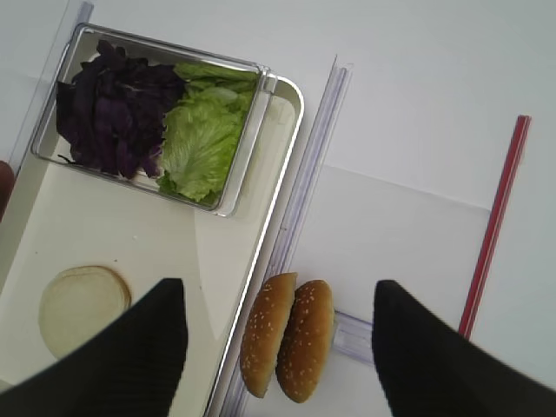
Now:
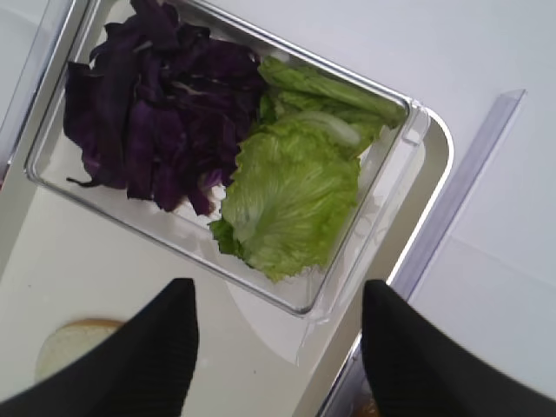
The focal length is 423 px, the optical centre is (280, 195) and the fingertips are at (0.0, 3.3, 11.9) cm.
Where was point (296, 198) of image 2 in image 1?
[205, 142]
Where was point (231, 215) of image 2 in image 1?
[167, 164]
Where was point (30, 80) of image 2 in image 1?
[38, 107]
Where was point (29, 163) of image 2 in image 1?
[34, 148]
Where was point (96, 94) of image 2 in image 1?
[75, 98]
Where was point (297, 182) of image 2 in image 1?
[205, 133]
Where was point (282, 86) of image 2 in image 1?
[189, 77]
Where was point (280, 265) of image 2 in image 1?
[201, 190]
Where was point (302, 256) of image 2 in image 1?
[214, 181]
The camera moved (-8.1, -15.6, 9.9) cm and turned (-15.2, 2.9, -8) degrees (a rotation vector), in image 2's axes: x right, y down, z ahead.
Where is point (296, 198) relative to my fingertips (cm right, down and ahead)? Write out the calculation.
Match in image 1: (205, 142)
Lens distortion: small
Corrected for the turn = (205, 142) rotated by (15.2, -2.9, 8) degrees = (193, 7)
Shift in y = 7 - 198 = -191 px
Pixels from centre = 7 - 195 = -188 px
Depth = (focal length × move down - pixels from centre × move ahead) / shift = (423 × (-15.6) - (-188) × 9.9) / (-191) = (-6598.8 - (-1861.2)) / (-191) = -4737.6 / (-191) = 24.8 cm
Right of the camera = (x - centre x) × depth / focal length = (296 - 280) × 24.8 / 423 = 0.9 cm
Down from the camera = (y - centre y) × depth / focal length = (198 - 195) × 24.8 / 423 = 0.2 cm
From the fingertips = (right, down, depth) - fingertips = (0.9, 0.2, 24.8) - (0.0, 3.3, 11.9) = (0.9, -3.1, 12.9) cm
Between the fingers? no
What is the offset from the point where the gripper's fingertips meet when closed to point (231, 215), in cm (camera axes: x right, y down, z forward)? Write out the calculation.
Match in image 1: (167, 164)
Lens distortion: small
Corrected for the turn = (167, 164) rotated by (15.2, -2.9, 8) degrees = (150, 26)
Shift in y = 26 - 215 = -189 px
Pixels from centre = 26 - 195 = -169 px
Depth = (focal length × move down - pixels from centre × move ahead) / shift = (423 × (-15.6) - (-169) × 9.9) / (-189) = (-6598.8 - (-1673.1)) / (-189) = -4925.7 / (-189) = 26.1 cm
Right of the camera = (x - centre x) × depth / focal length = (231 - 280) × 26.1 / 423 = -3.0 cm
Down from the camera = (y - centre y) × depth / focal length = (215 - 195) × 26.1 / 423 = 1.2 cm
From the fingertips = (right, down, depth) - fingertips = (-3.0, 1.2, 26.1) - (0.0, 3.3, 11.9) = (-3.0, -2.1, 14.2) cm
Between the fingers? no
